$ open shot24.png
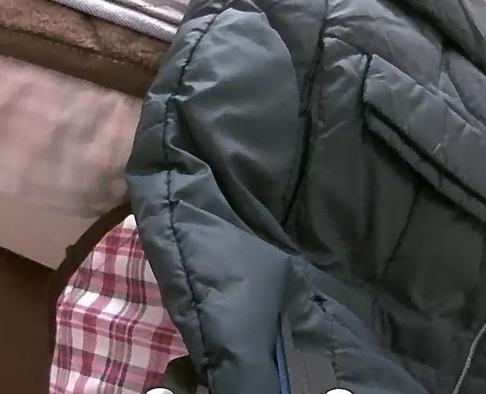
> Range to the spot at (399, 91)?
0.193 m
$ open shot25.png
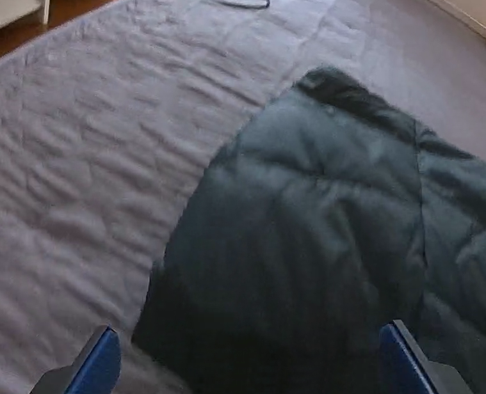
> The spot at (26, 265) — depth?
0.214 m
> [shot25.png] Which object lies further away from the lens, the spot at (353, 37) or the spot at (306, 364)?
the spot at (353, 37)
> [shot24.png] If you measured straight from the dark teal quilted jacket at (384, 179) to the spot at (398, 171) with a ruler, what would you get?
0.011 m
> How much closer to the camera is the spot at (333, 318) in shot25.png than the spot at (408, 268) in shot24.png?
0.037 m
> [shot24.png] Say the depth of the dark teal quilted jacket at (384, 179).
0.189 m
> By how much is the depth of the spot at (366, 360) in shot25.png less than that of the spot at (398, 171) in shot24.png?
0.036 m
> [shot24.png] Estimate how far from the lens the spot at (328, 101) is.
0.187 m
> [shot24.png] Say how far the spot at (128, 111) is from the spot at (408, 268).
0.171 m
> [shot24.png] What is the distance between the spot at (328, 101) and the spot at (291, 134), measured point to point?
0.035 m
